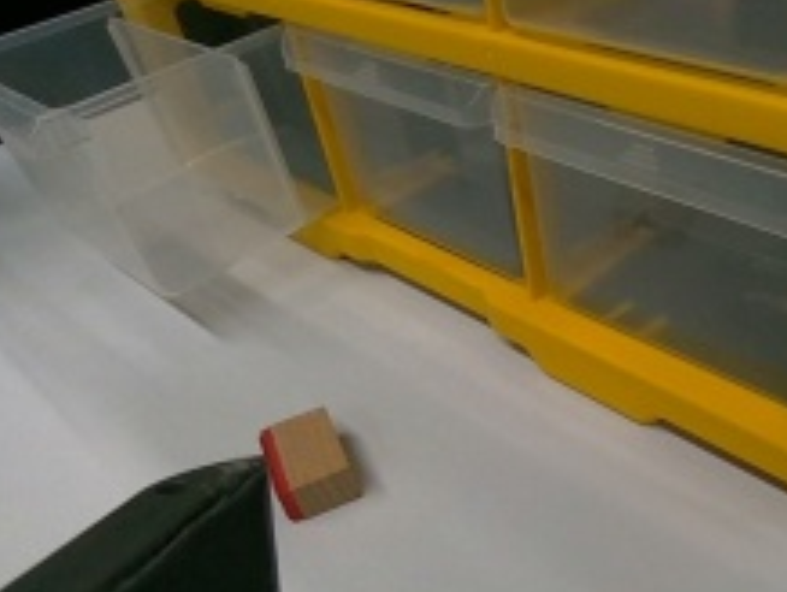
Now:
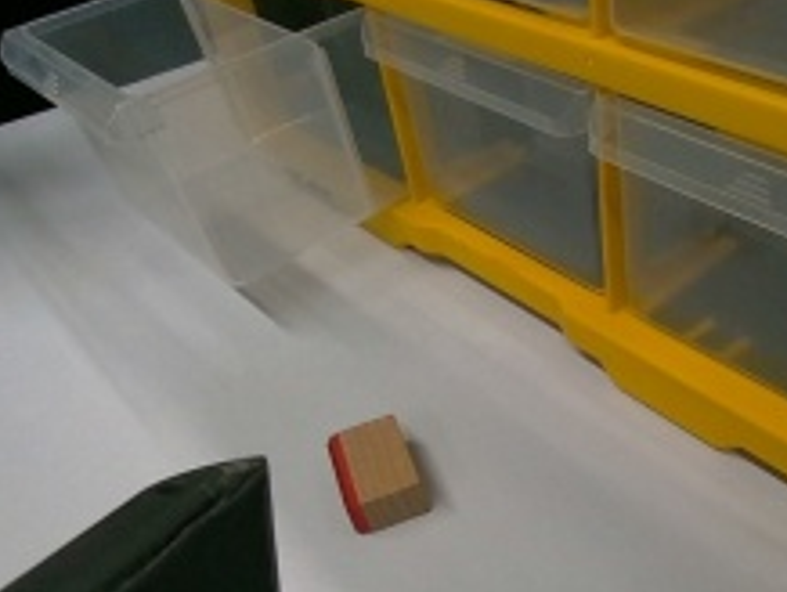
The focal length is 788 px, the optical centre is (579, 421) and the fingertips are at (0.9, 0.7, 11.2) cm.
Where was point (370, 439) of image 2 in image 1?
[301, 430]
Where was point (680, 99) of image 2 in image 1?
[574, 81]
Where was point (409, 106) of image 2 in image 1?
[334, 119]
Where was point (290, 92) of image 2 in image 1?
[221, 113]
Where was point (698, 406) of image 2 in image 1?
[619, 381]
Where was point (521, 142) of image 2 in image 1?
[448, 153]
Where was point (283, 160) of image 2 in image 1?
[217, 182]
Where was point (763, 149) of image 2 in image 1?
[651, 122]
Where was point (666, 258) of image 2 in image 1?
[584, 247]
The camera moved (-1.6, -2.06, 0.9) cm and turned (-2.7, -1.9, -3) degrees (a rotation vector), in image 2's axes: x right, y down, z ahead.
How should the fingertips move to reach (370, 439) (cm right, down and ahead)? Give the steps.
In image 1: (301, 430)
Lens distortion: small
Corrected for the turn = (301, 430) rotated by (2.7, 1.9, 3) degrees = (331, 379)
Parallax in y = 379 - 439 = -60 px
Pixels from centre = 379 - 421 = -42 px
Depth = (focal length × move down - pixels from centre × move ahead) / parallax = (788 × (-2.06) - (-42) × 0.9) / (-60) = (-1623.28 - (-37.8)) / (-60) = -1585.48 / (-60) = 26.4 cm
Right of the camera = (x - centre x) × depth / focal length = (370 - 579) × 26.4 / 788 = -7.0 cm
Down from the camera = (y - centre y) × depth / focal length = (439 - 421) × 26.4 / 788 = 0.6 cm
Offset = (right, down, depth) - fingertips = (-7.0, 0.6, 26.4) - (0.9, 0.7, 11.2) = (-7.9, -0.1, 15.2) cm
Between the fingers? no
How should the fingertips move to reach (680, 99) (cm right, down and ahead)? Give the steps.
In image 1: (574, 81)
Lens distortion: small
Corrected for the turn = (574, 81) rotated by (2.7, 1.9, 3) degrees = (620, 37)
Parallax in y = 37 - 99 = -62 px
Pixels from centre = 37 - 421 = -384 px
Depth = (focal length × move down - pixels from centre × move ahead) / parallax = (788 × (-2.06) - (-384) × 0.9) / (-62) = (-1623.28 - (-345.6)) / (-62) = -1277.68 / (-62) = 20.6 cm
Right of the camera = (x - centre x) × depth / focal length = (680 - 579) × 20.6 / 788 = 2.6 cm
Down from the camera = (y - centre y) × depth / focal length = (99 - 421) × 20.6 / 788 = -8.4 cm
Offset = (right, down, depth) - fingertips = (2.6, -8.4, 20.6) - (0.9, 0.7, 11.2) = (1.7, -9.1, 9.4) cm
Between the fingers? no
